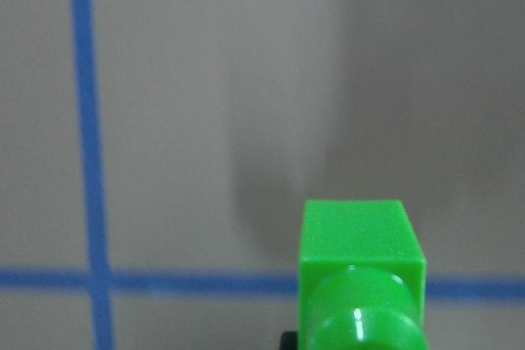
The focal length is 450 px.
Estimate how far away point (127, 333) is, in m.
0.21
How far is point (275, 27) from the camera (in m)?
0.20
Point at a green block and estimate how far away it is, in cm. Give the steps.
Pixel: (361, 282)
Edges: (298, 275), (425, 275)
Span in pixels = 425 − 298 = 127 px
Physical span ≈ 3.7 cm
Distance from the camera = focal length × physical span / span in pixels = 450 × 3.7 / 127 = 13.1 cm
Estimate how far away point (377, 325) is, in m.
0.11
